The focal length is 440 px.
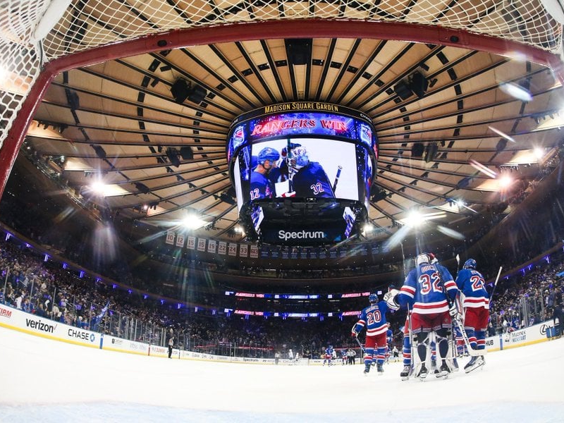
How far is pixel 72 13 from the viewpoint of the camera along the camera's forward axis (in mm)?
4725

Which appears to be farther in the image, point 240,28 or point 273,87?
point 273,87

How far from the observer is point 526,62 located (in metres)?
11.6

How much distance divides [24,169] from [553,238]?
28.8 meters

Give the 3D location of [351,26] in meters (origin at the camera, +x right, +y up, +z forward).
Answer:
(0.76, 2.01, 4.80)

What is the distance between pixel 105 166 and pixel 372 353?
43.8 feet

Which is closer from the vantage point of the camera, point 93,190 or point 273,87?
point 273,87

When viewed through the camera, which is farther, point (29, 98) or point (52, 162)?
point (52, 162)

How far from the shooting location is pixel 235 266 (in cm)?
4039

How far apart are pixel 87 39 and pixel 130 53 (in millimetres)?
416

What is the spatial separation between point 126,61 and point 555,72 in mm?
10184

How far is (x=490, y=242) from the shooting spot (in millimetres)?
31048

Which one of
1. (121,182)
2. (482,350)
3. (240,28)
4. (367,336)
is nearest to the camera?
(240,28)

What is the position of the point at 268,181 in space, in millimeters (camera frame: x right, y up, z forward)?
(-379, 827, 12207)

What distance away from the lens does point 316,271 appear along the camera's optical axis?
4088 cm

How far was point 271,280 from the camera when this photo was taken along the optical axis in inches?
1580

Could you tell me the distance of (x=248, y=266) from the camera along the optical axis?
40.3 meters

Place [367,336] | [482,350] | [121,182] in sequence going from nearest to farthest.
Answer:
[482,350] < [367,336] < [121,182]

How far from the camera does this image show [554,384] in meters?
4.29

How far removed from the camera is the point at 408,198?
20351 mm

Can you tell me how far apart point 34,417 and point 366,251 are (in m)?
34.6

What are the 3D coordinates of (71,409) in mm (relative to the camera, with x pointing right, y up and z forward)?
(-1609, -1512, 3395)

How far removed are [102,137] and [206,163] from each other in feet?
12.6
